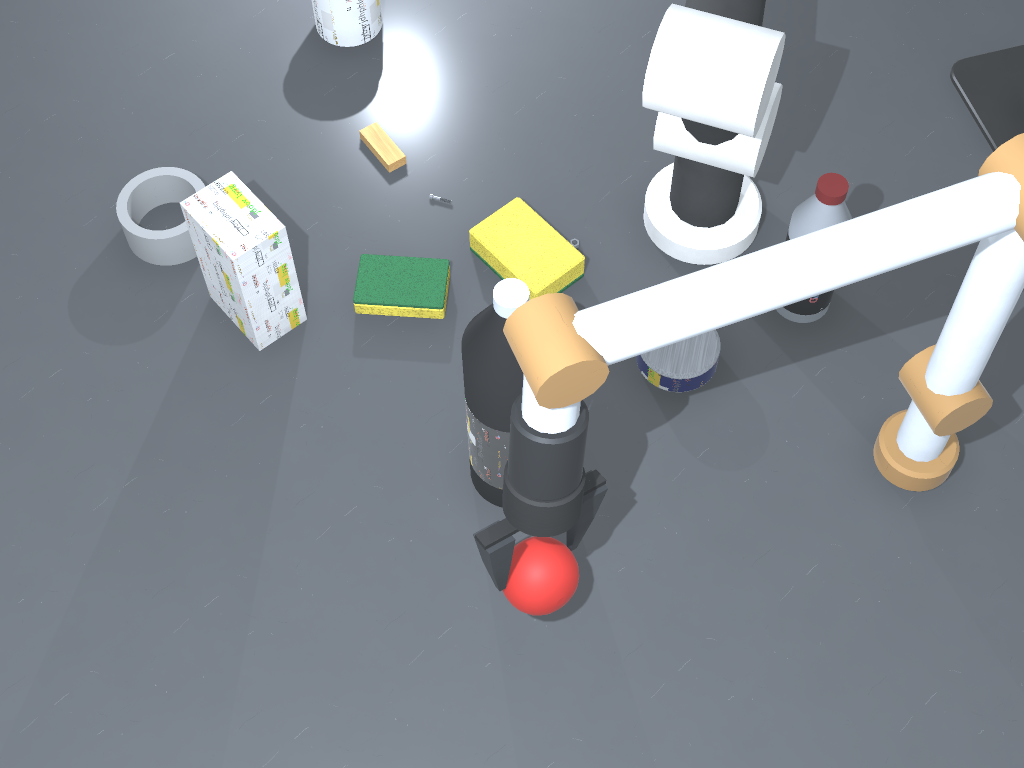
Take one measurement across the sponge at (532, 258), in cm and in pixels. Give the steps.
True span ~ 11.8 cm
Edge pixels: (487, 217), (565, 288)
Span in the image = sqrt((565 - 487)**2 + (288 - 217)**2) = 105 px
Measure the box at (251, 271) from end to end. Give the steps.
True span ~ 18.4 cm
Edge pixels: (220, 178), (274, 340)
Span in the image = sqrt((274 - 220)**2 + (340 - 178)**2) = 171 px
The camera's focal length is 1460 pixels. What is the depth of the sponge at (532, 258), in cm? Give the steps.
Distance from the camera = focal length * true span / span in the image = 1460 * 11.8 / 105 = 164.1 cm
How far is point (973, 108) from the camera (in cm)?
168.6
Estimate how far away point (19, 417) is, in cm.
149.6
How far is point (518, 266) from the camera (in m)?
1.545
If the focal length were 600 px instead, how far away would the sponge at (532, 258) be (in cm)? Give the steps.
Distance from the camera = focal length * true span / span in the image = 600 * 11.8 / 105 = 67.4 cm
